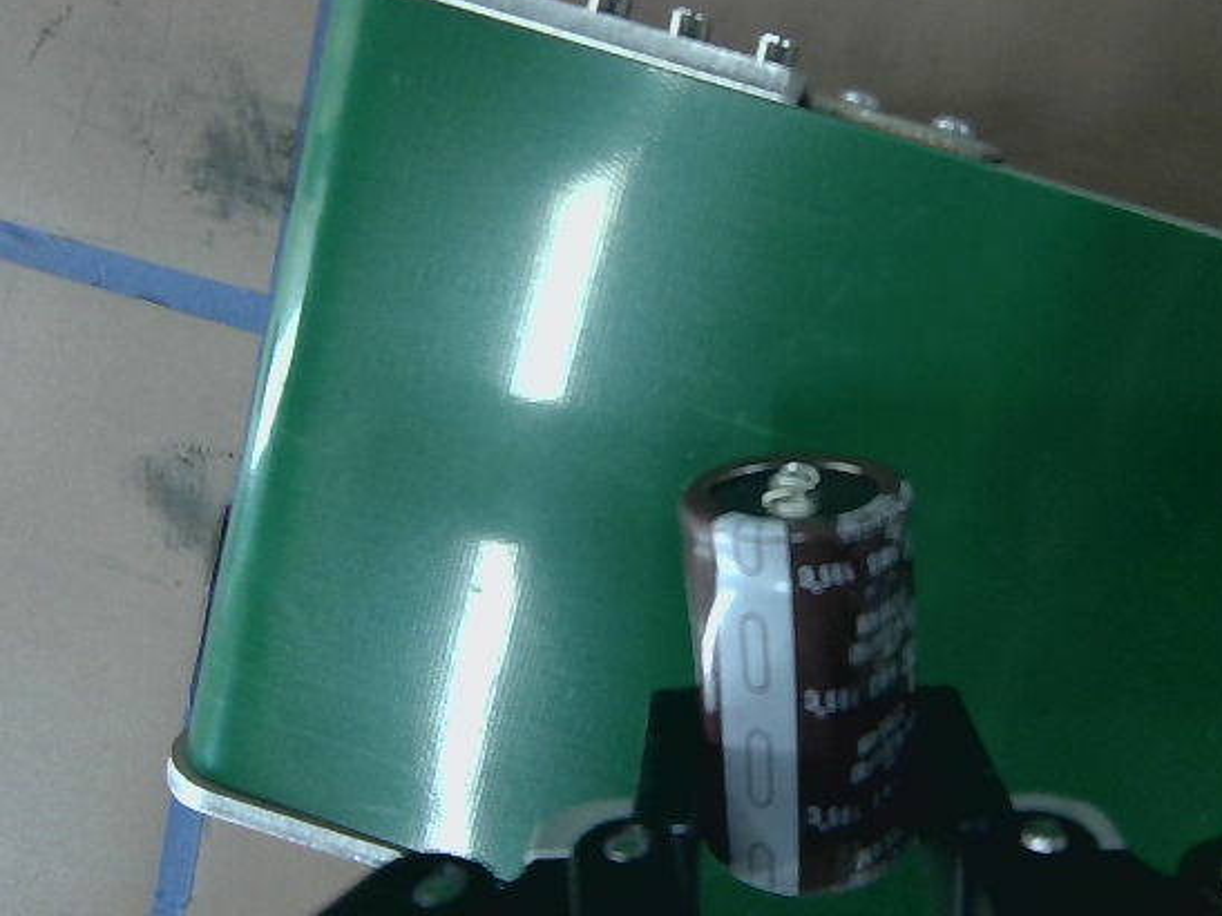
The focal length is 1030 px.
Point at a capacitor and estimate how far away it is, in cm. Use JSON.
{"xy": [796, 541], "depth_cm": 12.0}
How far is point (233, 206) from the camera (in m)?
0.25
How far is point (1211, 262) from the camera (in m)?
0.16
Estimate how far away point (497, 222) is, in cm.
17.1
